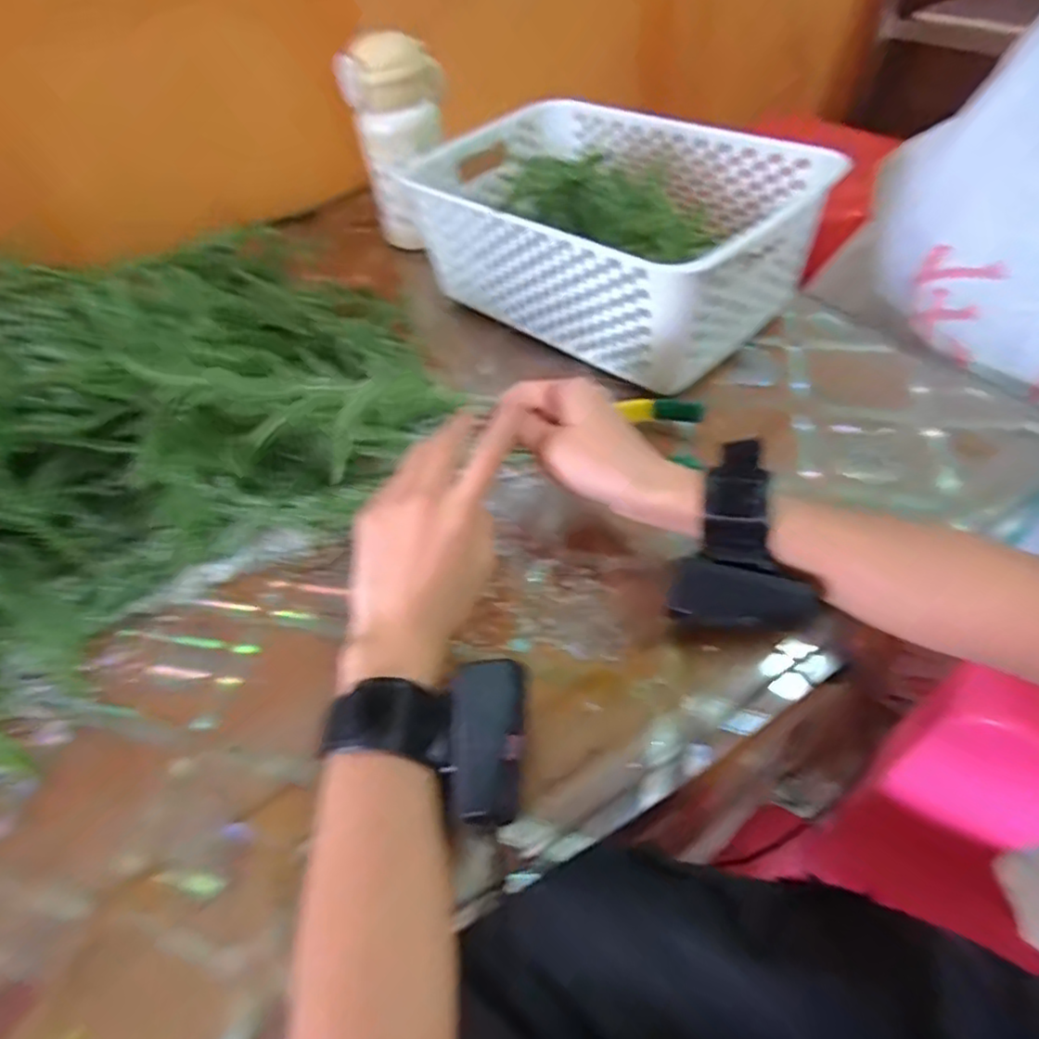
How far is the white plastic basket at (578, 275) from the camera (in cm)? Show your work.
Edge pixels: (396, 177), (806, 261)
Physical size ≈ 35.8 cm
Apparent size = √((806 − 396)² + (261 − 177)²) = 419 px
Focal length ≈ 660 px
Distance = focal length × physical size / apparent size = 660 × 35.8 / 419 = 56.4 cm
